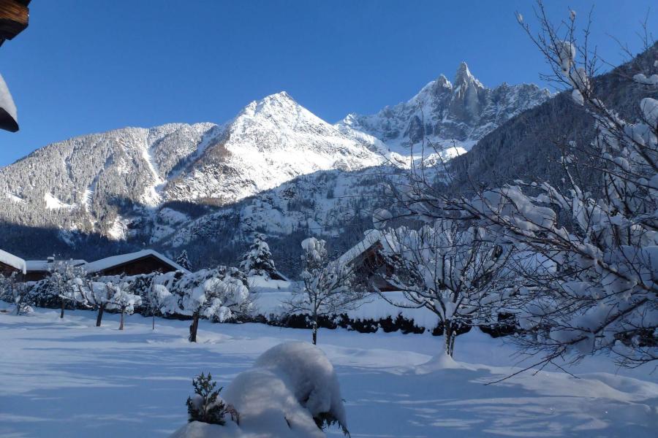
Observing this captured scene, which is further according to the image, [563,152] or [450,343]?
[450,343]

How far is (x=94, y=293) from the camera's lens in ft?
73.3

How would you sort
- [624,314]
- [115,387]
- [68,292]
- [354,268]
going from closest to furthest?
[624,314], [115,387], [354,268], [68,292]

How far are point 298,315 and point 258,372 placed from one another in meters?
18.6

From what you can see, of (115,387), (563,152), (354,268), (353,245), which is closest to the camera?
(563,152)

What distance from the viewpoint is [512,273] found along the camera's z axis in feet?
27.5

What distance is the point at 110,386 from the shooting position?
6.79m

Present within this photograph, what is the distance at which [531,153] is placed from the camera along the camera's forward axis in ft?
15.3

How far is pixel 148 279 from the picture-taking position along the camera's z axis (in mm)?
27781

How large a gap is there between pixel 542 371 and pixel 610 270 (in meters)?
6.54

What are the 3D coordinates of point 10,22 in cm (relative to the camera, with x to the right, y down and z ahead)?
(-197, -122, 220)

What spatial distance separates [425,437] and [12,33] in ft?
18.7

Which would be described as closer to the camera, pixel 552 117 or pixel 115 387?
pixel 552 117

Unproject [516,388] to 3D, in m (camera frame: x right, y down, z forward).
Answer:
(3.27, 2.97, 6.18)

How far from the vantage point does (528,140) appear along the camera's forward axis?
14.5 feet

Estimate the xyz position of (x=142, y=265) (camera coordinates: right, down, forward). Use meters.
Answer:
(-18.18, 4.54, 34.62)

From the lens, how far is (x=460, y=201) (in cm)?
289

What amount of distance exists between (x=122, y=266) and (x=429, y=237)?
1347 inches

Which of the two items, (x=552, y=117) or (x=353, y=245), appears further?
(x=353, y=245)

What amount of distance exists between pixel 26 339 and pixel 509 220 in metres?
18.2

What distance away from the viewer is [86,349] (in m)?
12.0

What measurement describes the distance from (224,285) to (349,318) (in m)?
6.77

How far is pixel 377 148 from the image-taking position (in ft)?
14.7
